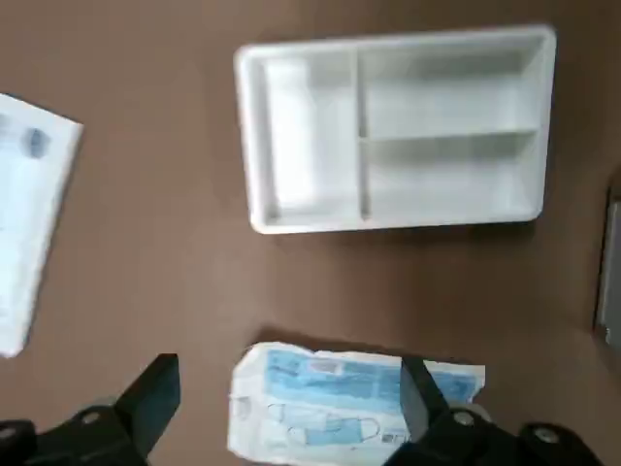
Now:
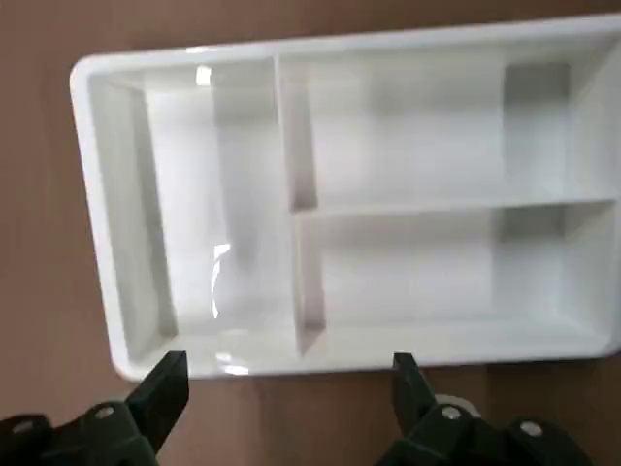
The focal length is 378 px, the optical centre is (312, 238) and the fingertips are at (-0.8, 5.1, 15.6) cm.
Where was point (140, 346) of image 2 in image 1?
[266, 218]
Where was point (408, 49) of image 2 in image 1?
[431, 45]
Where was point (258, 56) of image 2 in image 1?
[345, 49]
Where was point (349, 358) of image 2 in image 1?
[390, 221]
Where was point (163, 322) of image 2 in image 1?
[273, 210]
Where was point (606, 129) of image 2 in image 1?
[537, 90]
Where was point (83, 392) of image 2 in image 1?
[230, 247]
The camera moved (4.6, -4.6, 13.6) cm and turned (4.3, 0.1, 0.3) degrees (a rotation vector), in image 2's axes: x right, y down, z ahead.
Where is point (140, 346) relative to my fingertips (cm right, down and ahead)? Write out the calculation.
Match in image 1: (266, 218)
Lens distortion: small
Without the rotation = (266, 218) rotated by (-4.3, -0.1, -0.3) degrees = (265, 247)
Parallax in x = 265 - 140 = 125 px
Pixels from centre = 265 - 312 = -47 px
Depth = (focal length × move right - pixels from centre × move ahead) / parallax = (378 × 4.6 - (-47) × 13.6) / 125 = (1738.8 - (-639.2)) / 125 = 2378 / 125 = 19.0 cm
Right of the camera = (x - centre x) × depth / focal length = (140 - 312) × 19.0 / 378 = -8.6 cm
Down from the camera = (y - centre y) × depth / focal length = (346 - 238) × 19.0 / 378 = 5.4 cm
Offset = (right, down, depth) - fingertips = (-8.6, 5.4, 19.0) - (-0.8, 5.1, 15.6) = (-7.8, 0.3, 3.4) cm
If I closed now, would that point be between the fingertips? no
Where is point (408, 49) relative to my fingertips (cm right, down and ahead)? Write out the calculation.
Match in image 1: (431, 45)
Lens distortion: small, but the point shifts too little to triangulate reliably
Estimated depth ≈ 16.6 cm
Right of the camera = (x - centre x) × depth / focal length = (408 - 312) × 16.6 / 378 = 4.2 cm
Down from the camera = (y - centre y) × depth / focal length = (49 - 238) × 16.6 / 378 = -8.3 cm
Offset = (right, down, depth) - fingertips = (4.2, -8.3, 16.6) - (-0.8, 5.1, 15.6) = (5.0, -13.4, 1.0) cm
If I closed now, would that point be between the fingertips? no
